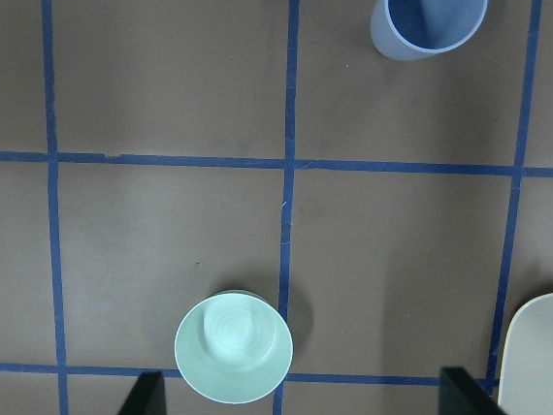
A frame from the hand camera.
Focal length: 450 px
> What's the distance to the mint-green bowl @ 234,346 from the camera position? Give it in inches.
about 19.3 inches
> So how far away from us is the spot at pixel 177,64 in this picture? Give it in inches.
about 17.6 inches
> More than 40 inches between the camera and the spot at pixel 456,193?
nope
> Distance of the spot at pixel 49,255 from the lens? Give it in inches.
about 18.5 inches
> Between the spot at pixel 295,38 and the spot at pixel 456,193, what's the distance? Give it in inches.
about 9.0 inches
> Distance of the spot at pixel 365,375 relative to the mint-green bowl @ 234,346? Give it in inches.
about 5.9 inches
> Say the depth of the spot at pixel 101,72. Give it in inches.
about 17.6 inches
